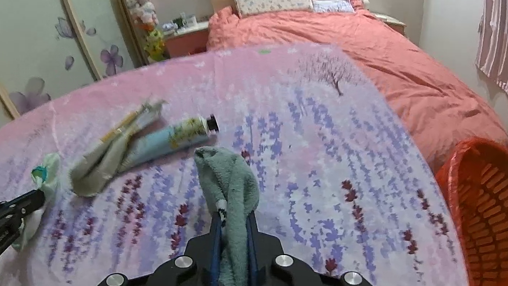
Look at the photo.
What gripper opening do I need for the tube seen at (x=195, y=130)?

2.5 centimeters.

The tube seen at (x=195, y=130) is how far from the camera?

19.7 centimeters.

